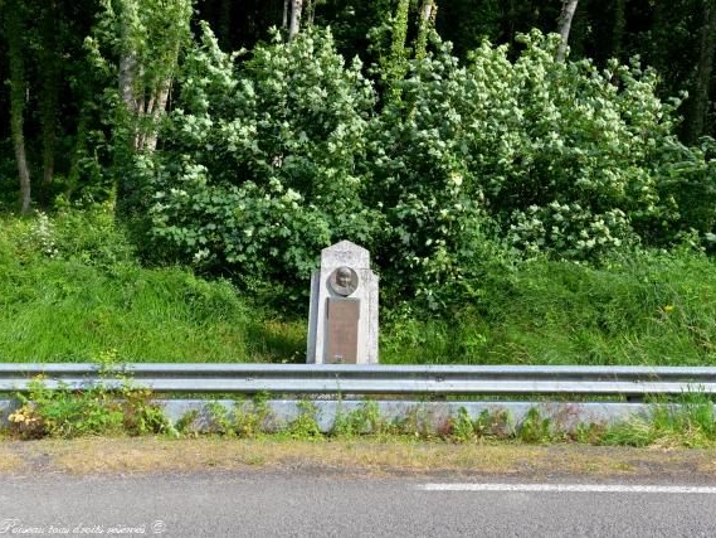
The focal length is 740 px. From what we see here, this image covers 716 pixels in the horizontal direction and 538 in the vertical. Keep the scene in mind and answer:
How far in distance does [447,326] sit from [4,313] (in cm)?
521

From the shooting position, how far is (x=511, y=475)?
525cm

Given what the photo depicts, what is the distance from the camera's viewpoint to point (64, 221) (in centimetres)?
1017

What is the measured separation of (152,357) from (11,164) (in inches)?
680

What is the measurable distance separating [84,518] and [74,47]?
56.9ft

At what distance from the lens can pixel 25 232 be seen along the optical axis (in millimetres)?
9820

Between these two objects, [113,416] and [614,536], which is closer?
[614,536]

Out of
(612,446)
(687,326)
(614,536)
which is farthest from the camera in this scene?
(687,326)

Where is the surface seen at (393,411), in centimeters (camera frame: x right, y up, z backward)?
(30, -122, -637)

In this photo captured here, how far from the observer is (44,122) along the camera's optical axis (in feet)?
62.9

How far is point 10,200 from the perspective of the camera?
19.3 m

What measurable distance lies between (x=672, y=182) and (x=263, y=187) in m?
5.81

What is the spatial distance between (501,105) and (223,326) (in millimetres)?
5059

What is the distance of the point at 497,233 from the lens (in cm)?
1018

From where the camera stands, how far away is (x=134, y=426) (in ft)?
20.4

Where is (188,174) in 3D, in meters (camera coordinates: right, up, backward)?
(-2.28, 1.27, -9.87)

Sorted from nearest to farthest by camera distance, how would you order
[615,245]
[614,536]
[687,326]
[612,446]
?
1. [614,536]
2. [612,446]
3. [687,326]
4. [615,245]

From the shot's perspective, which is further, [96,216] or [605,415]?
[96,216]

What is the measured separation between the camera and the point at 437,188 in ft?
32.5

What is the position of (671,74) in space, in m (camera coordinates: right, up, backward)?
(9.02, 5.58, -21.45)

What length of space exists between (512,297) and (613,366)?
193cm

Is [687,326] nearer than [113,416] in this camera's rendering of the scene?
No

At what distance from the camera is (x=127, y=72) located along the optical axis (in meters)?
12.2
